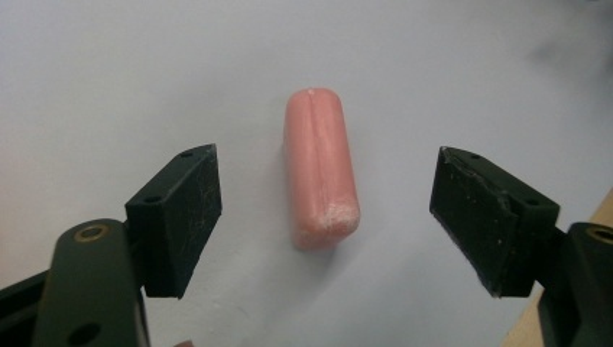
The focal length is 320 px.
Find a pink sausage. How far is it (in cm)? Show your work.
Position in the image: (320, 171)
Opposite edges: (288, 171), (350, 165)
Size in pixels = √((350 − 288)² + (171 − 165)²) = 62 px
Real size ≈ 3.0 cm
Depth = focal length × real size / size in pixels = 320 × 3.0 / 62 = 15.5 cm
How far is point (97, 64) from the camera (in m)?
0.216
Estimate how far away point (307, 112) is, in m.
0.157
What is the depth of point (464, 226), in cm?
9.0
